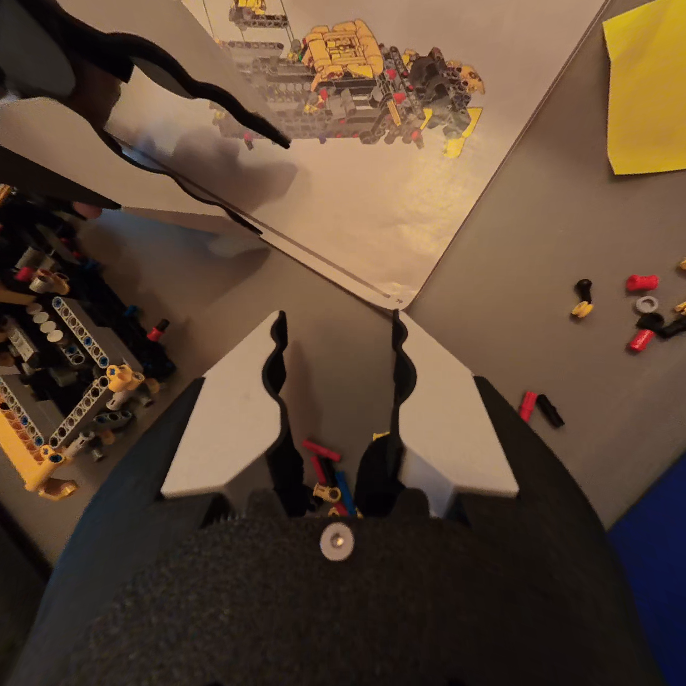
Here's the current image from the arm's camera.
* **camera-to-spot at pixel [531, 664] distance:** 38 millimeters.
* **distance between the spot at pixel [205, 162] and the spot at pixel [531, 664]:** 248 millimeters.
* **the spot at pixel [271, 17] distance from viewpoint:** 176 millimeters.
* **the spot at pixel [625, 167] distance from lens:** 135 millimeters.
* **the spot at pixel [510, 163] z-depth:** 149 millimeters.
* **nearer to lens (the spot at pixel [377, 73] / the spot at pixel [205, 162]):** The spot at pixel [377, 73].
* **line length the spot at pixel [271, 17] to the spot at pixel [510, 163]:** 171 millimeters.
